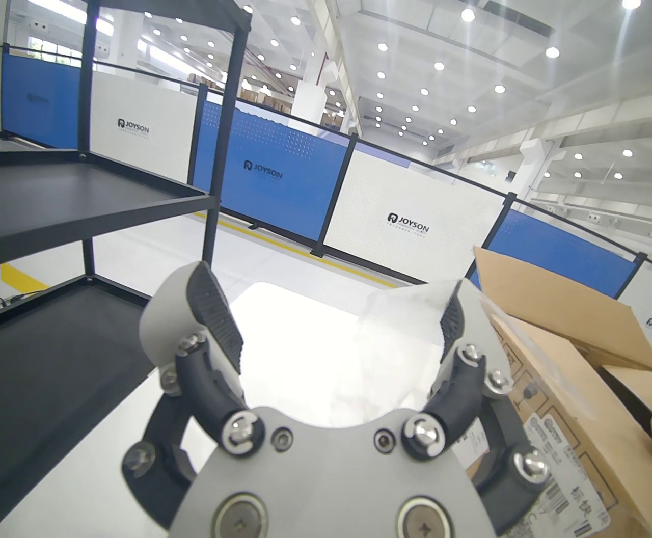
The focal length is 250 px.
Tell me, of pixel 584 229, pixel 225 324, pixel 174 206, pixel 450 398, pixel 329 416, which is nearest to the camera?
pixel 450 398

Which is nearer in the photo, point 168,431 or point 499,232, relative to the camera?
point 168,431

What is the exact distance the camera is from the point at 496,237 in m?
2.20

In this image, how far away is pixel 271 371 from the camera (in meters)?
0.31

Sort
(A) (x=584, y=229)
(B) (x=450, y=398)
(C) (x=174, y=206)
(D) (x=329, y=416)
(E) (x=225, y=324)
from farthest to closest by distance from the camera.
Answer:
(A) (x=584, y=229) → (C) (x=174, y=206) → (D) (x=329, y=416) → (E) (x=225, y=324) → (B) (x=450, y=398)

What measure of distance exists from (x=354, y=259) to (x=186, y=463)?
2.45 metres

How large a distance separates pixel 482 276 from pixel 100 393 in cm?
68.1

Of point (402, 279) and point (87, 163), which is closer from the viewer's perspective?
point (87, 163)

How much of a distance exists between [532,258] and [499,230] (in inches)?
16.73

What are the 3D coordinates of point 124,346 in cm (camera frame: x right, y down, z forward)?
(-47.1, 17.5, 52.4)

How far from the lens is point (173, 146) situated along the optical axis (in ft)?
7.70

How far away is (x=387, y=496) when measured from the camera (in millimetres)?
47

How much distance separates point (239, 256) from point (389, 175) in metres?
1.49

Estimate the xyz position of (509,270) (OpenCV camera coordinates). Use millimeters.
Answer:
(257, 3, 350)

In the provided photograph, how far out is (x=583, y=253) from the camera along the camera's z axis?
2.09 meters

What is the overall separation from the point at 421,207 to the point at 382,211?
1.145 feet

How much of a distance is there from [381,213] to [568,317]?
6.839 ft

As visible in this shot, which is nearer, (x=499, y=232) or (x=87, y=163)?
(x=87, y=163)

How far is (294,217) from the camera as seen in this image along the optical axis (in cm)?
245.5

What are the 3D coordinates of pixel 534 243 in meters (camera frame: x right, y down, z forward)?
(1.822, -0.229, 2.151)

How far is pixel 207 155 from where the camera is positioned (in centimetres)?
234.7

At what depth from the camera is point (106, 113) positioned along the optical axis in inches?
90.51

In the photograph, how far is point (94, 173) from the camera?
452mm
